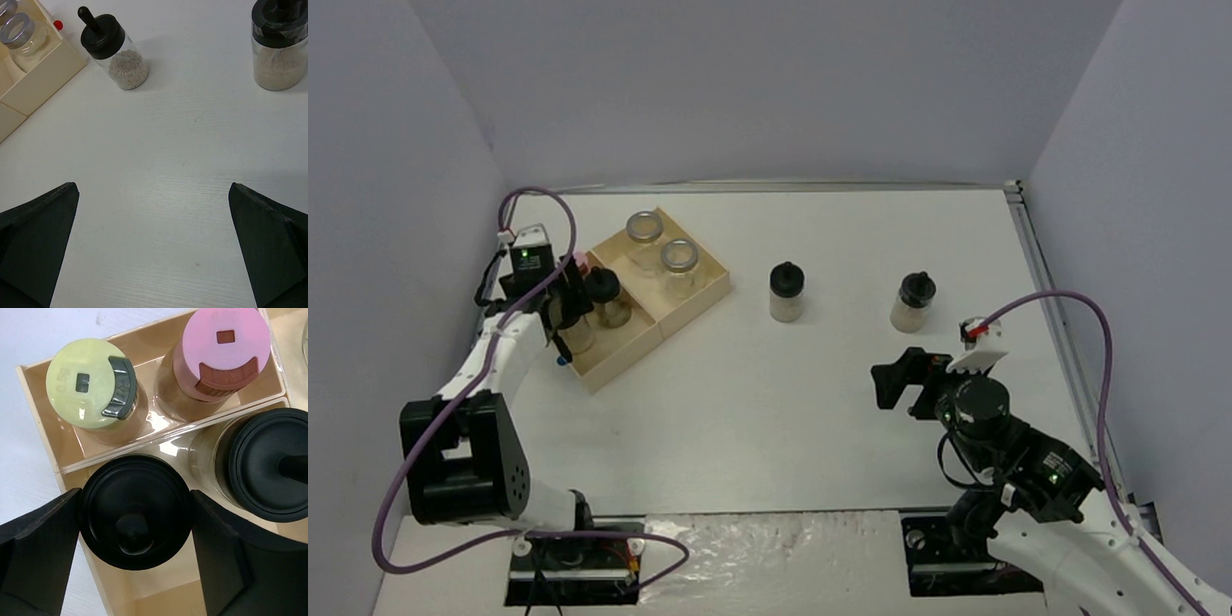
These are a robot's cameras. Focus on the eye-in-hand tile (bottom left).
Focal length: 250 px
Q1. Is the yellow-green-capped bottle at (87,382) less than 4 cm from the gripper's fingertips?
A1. no

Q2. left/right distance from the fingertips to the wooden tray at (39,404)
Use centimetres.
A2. left by 6.6

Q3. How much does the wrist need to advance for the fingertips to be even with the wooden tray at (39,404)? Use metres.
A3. 0.056

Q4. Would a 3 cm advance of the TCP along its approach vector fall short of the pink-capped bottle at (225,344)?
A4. yes

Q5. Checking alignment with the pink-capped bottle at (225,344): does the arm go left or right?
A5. right

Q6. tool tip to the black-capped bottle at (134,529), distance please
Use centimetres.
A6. 4.6

